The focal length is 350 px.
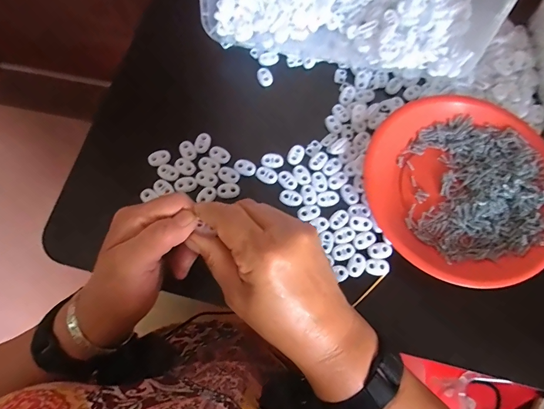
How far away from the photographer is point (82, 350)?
0.827 feet

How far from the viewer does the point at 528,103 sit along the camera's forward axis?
14.96 inches

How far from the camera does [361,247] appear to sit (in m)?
0.340

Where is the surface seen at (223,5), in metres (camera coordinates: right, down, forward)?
(-0.053, -0.218, 0.380)

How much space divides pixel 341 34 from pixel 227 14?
0.133m

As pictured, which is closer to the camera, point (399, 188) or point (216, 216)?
point (216, 216)

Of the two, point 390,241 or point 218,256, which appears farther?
point 390,241

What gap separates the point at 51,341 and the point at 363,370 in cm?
22.7

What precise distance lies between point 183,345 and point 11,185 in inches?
53.07

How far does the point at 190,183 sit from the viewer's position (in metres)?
0.356

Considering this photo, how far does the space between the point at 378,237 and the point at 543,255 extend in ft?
0.481

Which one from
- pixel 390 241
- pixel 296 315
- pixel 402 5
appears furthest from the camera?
pixel 402 5

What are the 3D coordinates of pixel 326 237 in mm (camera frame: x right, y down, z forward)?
(54, 32, 342)

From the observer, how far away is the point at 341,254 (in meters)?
0.337

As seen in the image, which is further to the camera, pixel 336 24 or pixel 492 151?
pixel 336 24

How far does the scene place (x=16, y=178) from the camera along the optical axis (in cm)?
133.9

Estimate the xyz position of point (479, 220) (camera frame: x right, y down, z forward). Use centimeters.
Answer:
(20.5, 1.5, 34.3)

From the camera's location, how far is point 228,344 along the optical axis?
36.9 centimetres

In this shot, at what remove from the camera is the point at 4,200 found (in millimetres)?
1338

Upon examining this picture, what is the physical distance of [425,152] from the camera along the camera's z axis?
14.64 inches

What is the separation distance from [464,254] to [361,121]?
0.559ft

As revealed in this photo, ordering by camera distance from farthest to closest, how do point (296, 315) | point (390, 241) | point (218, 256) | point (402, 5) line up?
point (402, 5) > point (390, 241) > point (218, 256) > point (296, 315)

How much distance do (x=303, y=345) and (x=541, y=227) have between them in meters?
0.267
